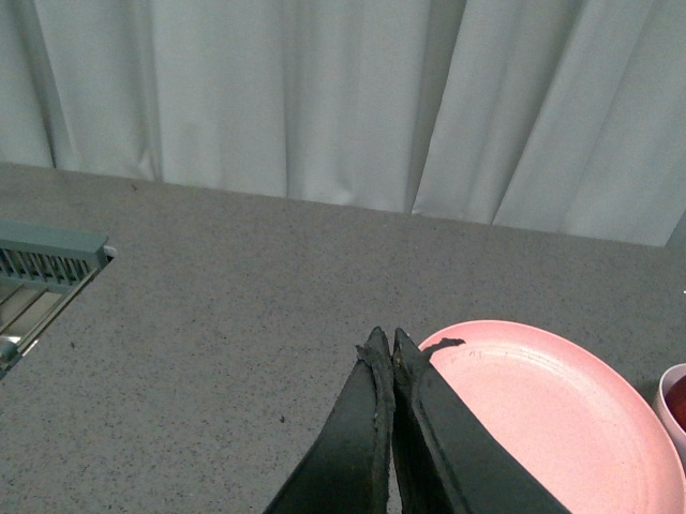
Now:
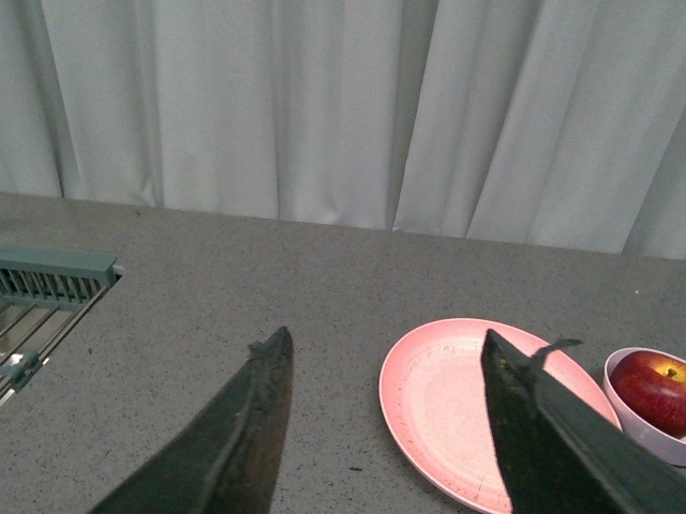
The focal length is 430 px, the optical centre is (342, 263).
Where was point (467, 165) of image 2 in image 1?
[500, 144]
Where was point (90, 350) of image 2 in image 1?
[73, 344]
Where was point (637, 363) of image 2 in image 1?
out of view
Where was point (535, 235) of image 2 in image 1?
[569, 223]
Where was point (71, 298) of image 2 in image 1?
[60, 279]
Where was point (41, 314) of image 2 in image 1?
[29, 295]
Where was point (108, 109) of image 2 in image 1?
[101, 71]
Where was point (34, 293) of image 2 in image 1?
[21, 273]
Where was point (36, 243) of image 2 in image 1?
[23, 219]
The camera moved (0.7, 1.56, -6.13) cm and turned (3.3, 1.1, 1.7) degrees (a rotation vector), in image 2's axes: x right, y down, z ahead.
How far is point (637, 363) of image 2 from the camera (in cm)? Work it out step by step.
In image 1: out of view, so can't triangulate
Estimated depth ~ 42.3 cm
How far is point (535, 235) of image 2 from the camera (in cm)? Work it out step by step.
In image 1: (569, 223)
Lens distortion: small
Without the rotation = (569, 223) rotated by (-3.3, -1.1, -1.7) degrees = (557, 242)
Parallax in x = 557 - 535 = 22 px
Pixels from centre = 557 - 342 = 215 px
Depth = (focal length * move right - pixels from centre * move ahead) / parallax = (430 * 0.7 - 215 * (-6.13)) / 22 = (301 - (-1317.95)) / 22 = 1618.95 / 22 = 73.6 cm
